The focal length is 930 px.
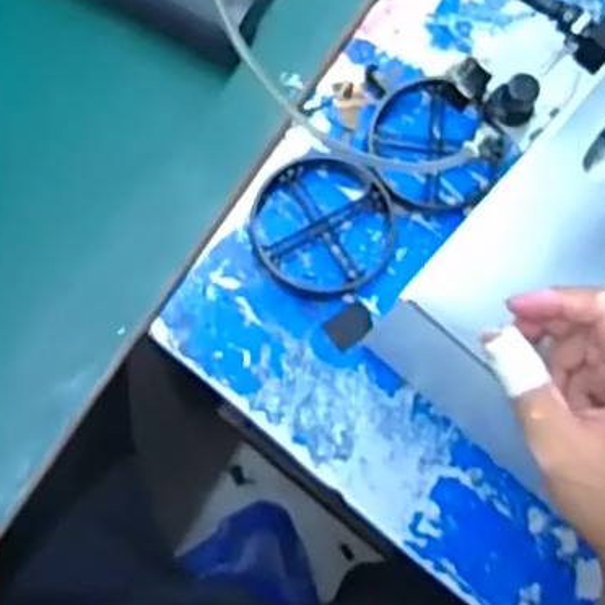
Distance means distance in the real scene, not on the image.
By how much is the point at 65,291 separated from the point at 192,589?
0.218 metres

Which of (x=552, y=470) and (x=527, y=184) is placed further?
(x=527, y=184)

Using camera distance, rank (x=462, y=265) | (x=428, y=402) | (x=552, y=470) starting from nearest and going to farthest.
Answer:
1. (x=552, y=470)
2. (x=462, y=265)
3. (x=428, y=402)

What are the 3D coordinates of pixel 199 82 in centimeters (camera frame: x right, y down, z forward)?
(-7.6, -16.3, 67.3)

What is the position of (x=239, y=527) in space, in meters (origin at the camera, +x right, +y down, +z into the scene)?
(-0.080, 0.289, 1.231)

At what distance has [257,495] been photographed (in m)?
1.300

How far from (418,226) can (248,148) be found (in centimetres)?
13.6

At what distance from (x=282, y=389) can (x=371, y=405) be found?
0.062 meters

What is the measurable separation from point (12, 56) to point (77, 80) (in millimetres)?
47

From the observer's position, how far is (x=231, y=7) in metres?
0.614

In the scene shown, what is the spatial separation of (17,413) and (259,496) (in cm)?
70.9

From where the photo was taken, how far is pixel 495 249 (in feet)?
1.677

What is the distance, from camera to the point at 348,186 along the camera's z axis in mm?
665

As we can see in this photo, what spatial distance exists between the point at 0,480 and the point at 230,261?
206mm

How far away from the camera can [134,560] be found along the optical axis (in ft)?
2.139

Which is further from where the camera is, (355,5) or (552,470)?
(355,5)

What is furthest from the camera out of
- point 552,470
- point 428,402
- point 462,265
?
point 428,402

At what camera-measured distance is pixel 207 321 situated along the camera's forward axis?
0.637 m

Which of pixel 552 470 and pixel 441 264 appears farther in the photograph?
pixel 441 264

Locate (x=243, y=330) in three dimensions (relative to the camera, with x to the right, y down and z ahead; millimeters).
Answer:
(-40, 18, 639)

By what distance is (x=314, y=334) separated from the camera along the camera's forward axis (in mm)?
644

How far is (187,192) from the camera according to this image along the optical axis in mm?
682

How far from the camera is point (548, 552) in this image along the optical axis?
622 millimetres
